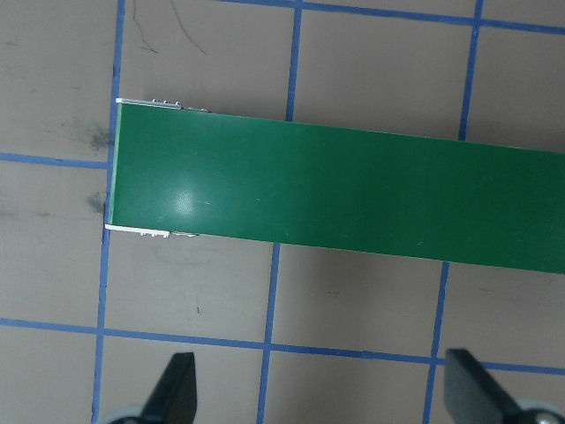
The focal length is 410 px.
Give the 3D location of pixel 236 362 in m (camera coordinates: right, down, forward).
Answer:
(-0.074, 0.221, 0.589)

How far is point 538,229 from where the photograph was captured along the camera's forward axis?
0.500 meters

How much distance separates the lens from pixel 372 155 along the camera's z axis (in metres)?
0.495

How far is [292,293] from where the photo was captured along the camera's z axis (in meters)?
0.581

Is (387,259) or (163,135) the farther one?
(387,259)

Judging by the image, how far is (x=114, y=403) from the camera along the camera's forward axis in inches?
23.33

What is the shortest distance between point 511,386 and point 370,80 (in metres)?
0.484

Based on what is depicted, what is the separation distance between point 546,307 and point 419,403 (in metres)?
0.228

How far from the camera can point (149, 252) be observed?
0.578m

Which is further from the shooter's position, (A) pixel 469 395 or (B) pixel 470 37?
(B) pixel 470 37

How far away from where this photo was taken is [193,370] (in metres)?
0.144

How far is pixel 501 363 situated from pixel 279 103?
0.489m

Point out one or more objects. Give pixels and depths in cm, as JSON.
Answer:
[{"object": "belt", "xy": [336, 189], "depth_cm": 49.7}]

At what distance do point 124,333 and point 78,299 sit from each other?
0.268ft

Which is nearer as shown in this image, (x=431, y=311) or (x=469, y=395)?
(x=469, y=395)

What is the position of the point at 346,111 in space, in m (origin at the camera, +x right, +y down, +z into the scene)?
(0.081, -0.135, 0.564)

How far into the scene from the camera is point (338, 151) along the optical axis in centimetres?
49.5

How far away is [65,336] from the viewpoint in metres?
0.586
